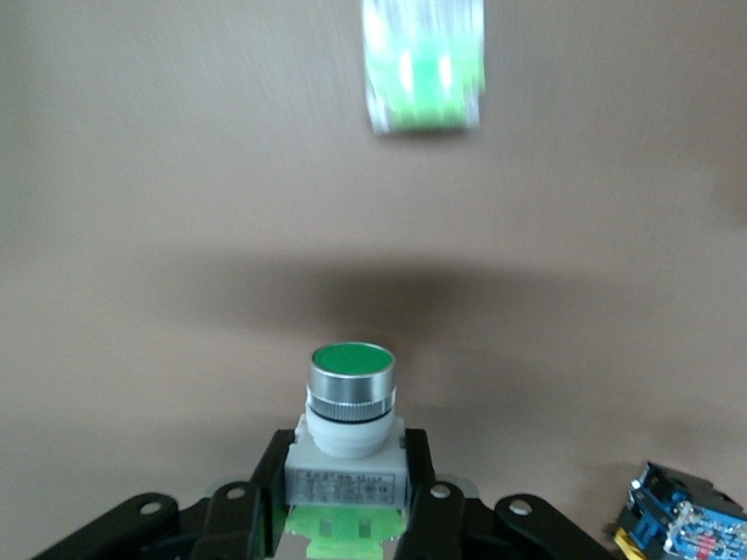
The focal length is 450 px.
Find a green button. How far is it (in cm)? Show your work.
Position in the image: (346, 358)
Endpoints: (312, 358), (392, 358)
Size in the image = 392 − 312 = 80 px
Actual size ≈ 2.5 cm
Depth = focal length × actual size ÷ size in the image = 450 × 2.5 ÷ 80 = 14.1 cm
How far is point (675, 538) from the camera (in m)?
0.184
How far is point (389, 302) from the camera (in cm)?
18.5
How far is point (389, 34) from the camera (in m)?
0.142
